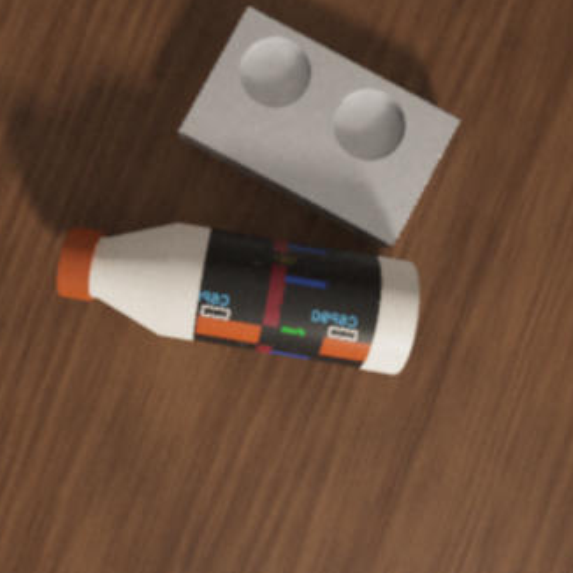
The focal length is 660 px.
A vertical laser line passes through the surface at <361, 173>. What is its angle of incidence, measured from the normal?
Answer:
Around 0 degrees
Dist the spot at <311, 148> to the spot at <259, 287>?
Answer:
Around 73 mm
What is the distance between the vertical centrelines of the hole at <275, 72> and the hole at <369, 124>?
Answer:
Around 48 mm
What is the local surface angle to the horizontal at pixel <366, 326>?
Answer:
Around 13 degrees
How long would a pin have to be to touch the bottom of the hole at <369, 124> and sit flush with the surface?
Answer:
Around 8 mm
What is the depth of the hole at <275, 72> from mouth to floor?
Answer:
Around 7 mm
